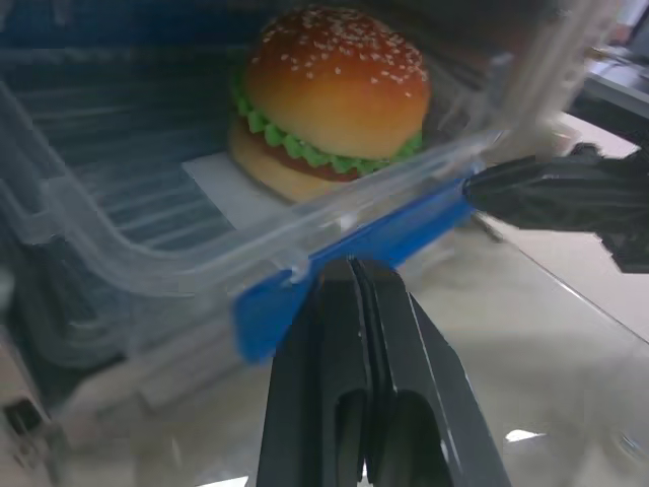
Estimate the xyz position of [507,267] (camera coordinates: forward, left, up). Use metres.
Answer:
(0.274, -0.126, -0.015)

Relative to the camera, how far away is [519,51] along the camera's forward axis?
0.705 feet

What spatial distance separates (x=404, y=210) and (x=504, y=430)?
115mm

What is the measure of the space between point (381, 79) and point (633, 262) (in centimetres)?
13.3

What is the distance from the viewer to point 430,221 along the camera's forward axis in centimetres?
20.1

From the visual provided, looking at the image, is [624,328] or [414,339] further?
[624,328]

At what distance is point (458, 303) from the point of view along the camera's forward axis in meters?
0.238

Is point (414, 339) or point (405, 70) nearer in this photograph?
point (414, 339)

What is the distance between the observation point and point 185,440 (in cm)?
15.5

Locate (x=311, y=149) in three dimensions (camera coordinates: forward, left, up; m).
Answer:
(0.197, 0.006, 0.047)

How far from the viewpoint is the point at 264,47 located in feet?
0.642

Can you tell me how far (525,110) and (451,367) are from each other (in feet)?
0.694

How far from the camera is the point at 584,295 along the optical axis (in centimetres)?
27.0

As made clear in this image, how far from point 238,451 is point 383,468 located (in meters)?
0.110

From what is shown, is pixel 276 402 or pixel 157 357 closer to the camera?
pixel 276 402

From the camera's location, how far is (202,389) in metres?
0.165

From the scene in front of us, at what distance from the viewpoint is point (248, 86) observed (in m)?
0.203

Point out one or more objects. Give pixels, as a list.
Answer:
- blue strip [274, 309]
